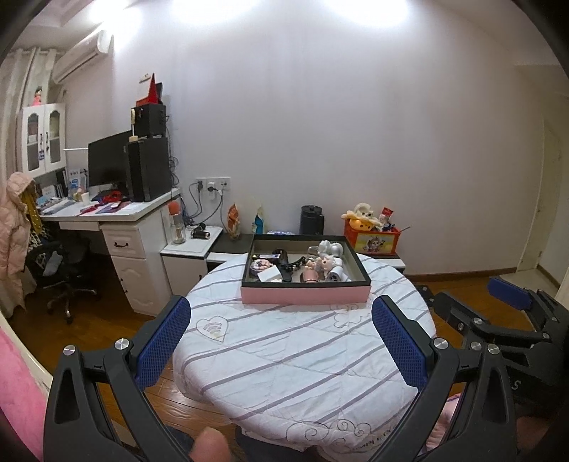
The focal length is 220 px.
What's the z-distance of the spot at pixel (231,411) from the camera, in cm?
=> 23.6
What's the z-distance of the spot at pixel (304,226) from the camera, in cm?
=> 133.4
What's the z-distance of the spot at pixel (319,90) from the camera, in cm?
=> 111.2
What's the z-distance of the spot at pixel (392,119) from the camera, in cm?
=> 113.8
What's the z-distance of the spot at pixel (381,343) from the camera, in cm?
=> 33.8
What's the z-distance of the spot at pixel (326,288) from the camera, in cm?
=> 43.6
